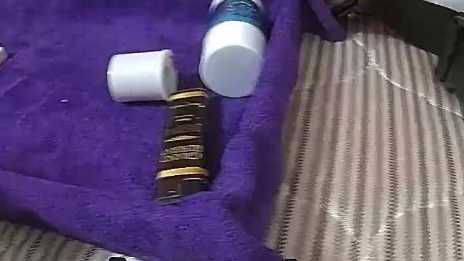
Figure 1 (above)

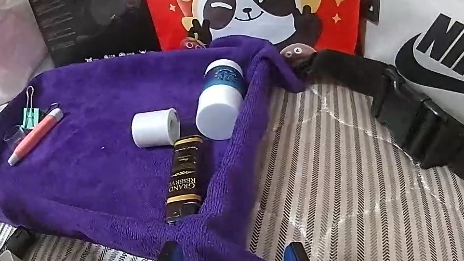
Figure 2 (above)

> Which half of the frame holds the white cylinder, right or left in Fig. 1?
Left
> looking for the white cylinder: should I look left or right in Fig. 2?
Left
